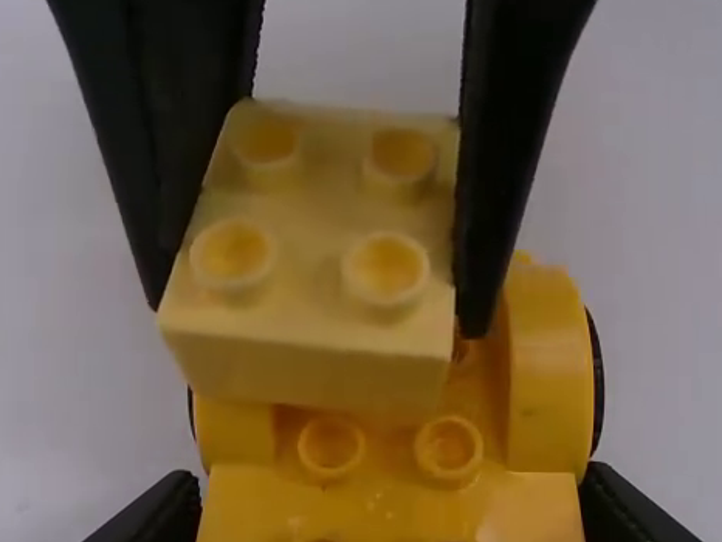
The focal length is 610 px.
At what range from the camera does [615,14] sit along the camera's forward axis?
18.4cm

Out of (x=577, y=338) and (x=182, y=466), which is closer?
(x=577, y=338)

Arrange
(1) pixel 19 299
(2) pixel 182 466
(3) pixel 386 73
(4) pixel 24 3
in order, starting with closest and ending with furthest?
1. (2) pixel 182 466
2. (1) pixel 19 299
3. (3) pixel 386 73
4. (4) pixel 24 3

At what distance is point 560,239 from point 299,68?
88 millimetres

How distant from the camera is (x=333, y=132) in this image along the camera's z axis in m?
0.08

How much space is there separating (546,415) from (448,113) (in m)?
0.10

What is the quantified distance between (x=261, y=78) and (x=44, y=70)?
0.06m

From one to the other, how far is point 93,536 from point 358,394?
0.113 ft

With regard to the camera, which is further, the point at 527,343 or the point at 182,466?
the point at 182,466

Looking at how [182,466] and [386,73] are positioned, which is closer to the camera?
[182,466]

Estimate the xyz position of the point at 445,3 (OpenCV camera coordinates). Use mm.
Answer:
(26, -83, 188)

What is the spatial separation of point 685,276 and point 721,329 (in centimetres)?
1.3

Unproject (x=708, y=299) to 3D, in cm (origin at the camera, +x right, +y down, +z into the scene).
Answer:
(7.2, 0.6, 12.2)

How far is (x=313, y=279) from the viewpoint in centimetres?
7.2

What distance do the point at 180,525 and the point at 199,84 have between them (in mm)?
57

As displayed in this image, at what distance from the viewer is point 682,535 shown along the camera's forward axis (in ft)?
0.22

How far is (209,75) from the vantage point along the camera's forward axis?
8.3 cm

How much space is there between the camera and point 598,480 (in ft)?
0.26

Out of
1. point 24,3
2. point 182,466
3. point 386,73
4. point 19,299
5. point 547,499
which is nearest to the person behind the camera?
point 547,499

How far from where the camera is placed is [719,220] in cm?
13.5

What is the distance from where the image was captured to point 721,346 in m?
0.12

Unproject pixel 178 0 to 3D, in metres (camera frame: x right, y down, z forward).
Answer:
(-0.021, -0.032, 0.072)

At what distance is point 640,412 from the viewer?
10.8cm
